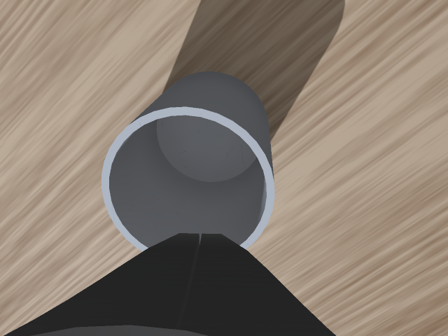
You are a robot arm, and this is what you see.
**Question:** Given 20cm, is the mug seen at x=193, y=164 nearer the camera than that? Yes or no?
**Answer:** no

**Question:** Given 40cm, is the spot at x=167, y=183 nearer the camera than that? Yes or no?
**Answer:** yes

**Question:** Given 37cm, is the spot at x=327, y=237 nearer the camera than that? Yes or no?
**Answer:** yes

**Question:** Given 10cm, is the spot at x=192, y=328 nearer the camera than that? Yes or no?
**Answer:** yes

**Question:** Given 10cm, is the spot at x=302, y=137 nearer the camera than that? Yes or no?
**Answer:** no

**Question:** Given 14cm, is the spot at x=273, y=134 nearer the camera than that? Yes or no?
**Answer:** no

